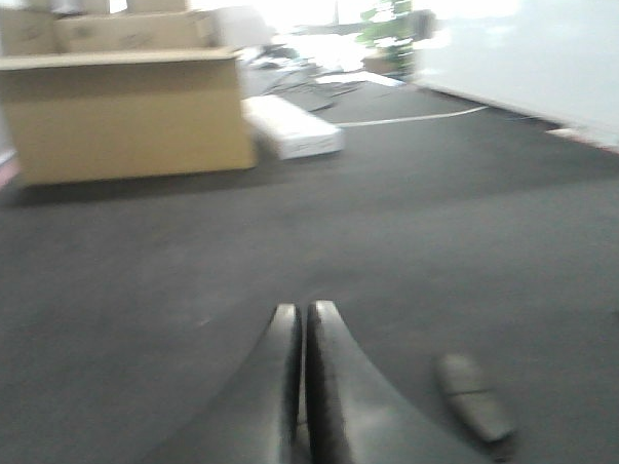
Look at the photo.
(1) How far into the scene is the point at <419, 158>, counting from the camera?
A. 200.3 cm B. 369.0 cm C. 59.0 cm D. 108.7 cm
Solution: D
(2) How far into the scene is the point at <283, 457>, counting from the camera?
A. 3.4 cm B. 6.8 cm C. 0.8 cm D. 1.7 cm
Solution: B
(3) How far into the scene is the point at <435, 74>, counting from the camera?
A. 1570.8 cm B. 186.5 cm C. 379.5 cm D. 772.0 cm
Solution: B
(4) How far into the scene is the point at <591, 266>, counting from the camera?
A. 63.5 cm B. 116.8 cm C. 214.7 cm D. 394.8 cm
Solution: A
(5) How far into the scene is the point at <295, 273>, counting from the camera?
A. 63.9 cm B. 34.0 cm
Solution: A
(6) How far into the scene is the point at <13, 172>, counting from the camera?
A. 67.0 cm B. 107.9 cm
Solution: B
